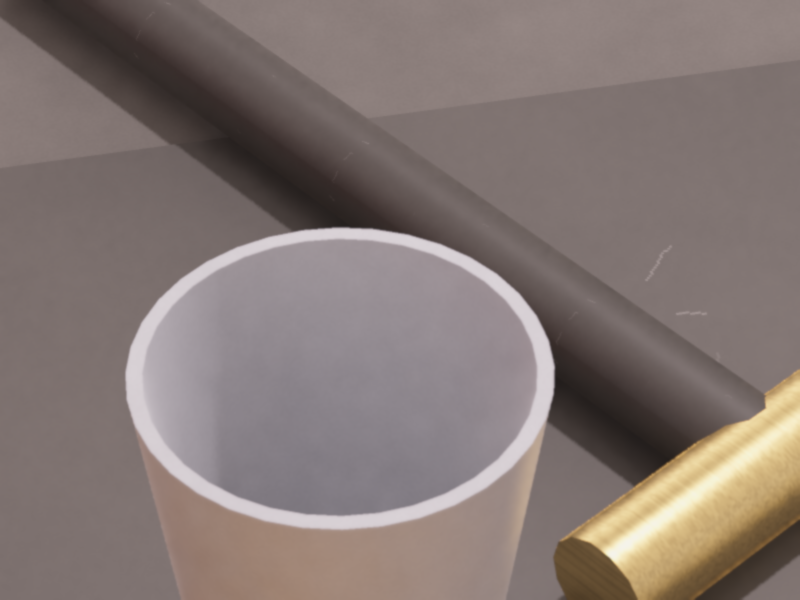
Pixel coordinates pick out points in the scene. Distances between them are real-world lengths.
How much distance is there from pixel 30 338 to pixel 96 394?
26 millimetres

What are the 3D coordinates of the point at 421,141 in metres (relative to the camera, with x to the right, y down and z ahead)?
(0.006, -0.042, 0.692)

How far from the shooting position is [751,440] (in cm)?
57.6

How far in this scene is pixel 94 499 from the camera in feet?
1.964

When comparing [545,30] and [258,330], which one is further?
[545,30]

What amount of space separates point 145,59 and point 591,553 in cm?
21.0

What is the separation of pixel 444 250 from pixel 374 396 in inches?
1.60

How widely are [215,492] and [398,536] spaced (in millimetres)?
33

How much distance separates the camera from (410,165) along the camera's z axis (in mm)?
645

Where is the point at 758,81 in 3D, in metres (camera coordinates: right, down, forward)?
(0.097, -0.059, 0.711)

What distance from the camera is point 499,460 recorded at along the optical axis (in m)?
0.470

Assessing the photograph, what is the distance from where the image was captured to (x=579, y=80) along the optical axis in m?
0.713

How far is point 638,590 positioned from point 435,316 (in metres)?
0.079

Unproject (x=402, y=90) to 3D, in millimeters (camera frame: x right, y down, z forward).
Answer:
(1, -56, 709)

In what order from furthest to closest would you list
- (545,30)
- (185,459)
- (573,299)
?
1. (545,30)
2. (573,299)
3. (185,459)

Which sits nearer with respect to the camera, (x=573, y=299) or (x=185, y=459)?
(x=185, y=459)

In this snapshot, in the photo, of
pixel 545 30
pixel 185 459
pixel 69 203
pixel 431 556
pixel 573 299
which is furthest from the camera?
pixel 545 30

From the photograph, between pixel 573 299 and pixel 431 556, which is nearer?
pixel 431 556

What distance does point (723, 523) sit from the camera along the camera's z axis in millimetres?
564

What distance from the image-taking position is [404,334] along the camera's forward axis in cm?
52.4

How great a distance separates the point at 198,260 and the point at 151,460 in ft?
0.614

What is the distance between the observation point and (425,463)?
0.540 metres

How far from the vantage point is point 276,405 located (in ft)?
1.751
